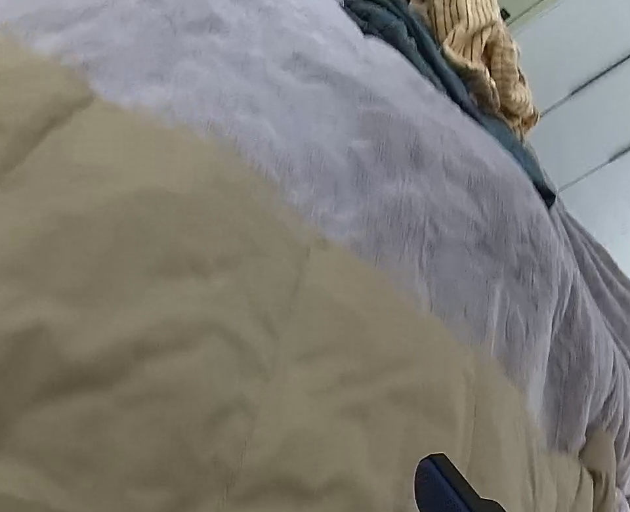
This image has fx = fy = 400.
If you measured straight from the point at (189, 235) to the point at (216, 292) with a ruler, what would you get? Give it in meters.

approx 0.02 metres

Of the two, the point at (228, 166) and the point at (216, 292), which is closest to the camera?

The point at (216, 292) is closer to the camera.

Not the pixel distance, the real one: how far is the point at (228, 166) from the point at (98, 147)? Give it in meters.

I get 0.05 metres.

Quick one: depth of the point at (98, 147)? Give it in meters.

I'd estimate 0.11 metres.

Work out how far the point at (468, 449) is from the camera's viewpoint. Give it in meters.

Maybe 0.15 metres.

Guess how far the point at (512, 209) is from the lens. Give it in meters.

Looks like 0.19 metres.

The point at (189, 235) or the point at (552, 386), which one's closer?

Pretty sure it's the point at (189, 235).

